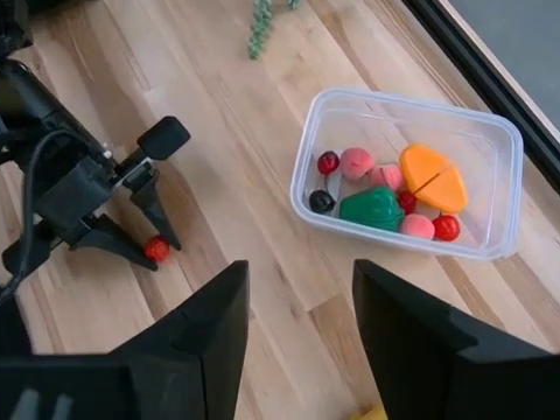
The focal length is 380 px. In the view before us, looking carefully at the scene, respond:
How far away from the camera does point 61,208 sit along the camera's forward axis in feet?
0.89

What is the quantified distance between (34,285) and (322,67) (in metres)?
0.38

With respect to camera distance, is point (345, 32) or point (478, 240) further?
point (345, 32)

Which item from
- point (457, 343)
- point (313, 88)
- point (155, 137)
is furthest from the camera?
point (313, 88)

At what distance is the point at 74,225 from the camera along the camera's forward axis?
296mm

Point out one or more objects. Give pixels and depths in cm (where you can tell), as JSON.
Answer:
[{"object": "red berry", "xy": [159, 246], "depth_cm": 35.9}, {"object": "clear tupperware", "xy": [408, 175]}]

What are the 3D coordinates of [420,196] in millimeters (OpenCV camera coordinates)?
(131, -13, 356)

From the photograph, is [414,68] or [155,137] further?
[414,68]

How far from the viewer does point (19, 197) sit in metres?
0.40

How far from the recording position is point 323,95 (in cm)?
32.6

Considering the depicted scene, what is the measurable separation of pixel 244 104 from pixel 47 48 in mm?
257

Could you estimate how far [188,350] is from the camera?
58 mm

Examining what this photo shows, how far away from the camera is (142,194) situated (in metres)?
0.32

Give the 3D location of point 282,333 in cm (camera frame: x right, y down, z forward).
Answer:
(0.3, 11.4, 35.1)

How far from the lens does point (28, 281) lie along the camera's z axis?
0.37m

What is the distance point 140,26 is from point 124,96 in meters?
0.10

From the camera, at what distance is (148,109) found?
1.384 ft

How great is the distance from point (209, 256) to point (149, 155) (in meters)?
0.12
